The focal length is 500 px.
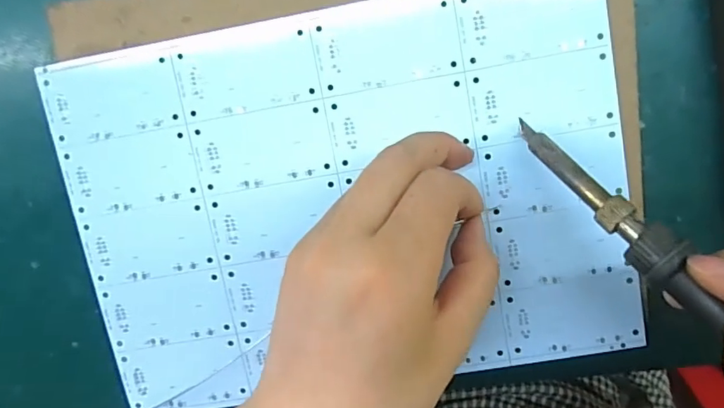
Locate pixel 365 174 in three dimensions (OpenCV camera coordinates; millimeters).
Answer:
(2, -10, 172)

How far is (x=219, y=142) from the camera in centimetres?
22.1

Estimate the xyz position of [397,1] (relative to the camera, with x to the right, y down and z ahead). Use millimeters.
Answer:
(15, -83, 204)

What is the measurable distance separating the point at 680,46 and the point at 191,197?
22.6cm

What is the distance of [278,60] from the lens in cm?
21.2

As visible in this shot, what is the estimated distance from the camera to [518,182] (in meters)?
0.209

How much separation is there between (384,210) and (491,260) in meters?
0.053

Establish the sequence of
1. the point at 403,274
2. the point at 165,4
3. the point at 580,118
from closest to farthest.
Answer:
the point at 403,274
the point at 580,118
the point at 165,4

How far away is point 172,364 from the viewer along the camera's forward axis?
242mm

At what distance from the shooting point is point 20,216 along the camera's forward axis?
0.266 metres

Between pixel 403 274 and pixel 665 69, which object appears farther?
pixel 665 69

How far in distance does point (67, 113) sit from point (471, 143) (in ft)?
0.573

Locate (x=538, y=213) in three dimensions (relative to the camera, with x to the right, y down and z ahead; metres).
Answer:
(0.076, 0.004, 0.210)

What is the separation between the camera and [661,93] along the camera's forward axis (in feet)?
0.702

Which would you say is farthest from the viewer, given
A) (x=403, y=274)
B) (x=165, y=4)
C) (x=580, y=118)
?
(x=165, y=4)

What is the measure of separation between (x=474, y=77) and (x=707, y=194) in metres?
0.123

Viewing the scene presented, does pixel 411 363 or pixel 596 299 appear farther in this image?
pixel 596 299

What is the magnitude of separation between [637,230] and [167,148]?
19.0cm

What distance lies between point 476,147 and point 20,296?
24.5 cm

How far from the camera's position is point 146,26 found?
0.739ft

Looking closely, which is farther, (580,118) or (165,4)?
(165,4)

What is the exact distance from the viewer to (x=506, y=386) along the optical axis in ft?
0.924

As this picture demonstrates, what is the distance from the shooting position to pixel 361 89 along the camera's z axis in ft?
0.686
